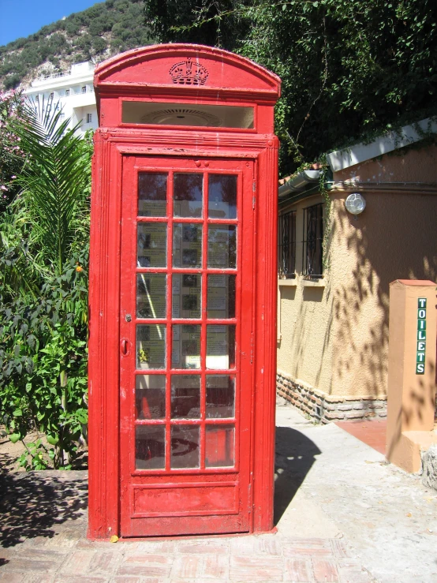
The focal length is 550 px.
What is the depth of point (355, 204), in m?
7.195
